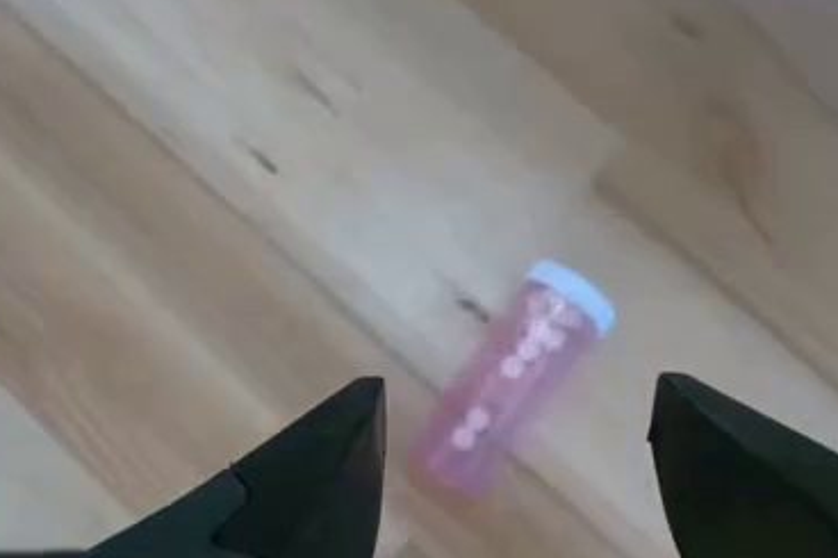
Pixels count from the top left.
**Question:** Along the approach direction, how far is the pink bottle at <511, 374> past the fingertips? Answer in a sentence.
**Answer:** Looking down the gripper's axis, the fingertips are behind the pink bottle at <511, 374> by 0.091 meters.

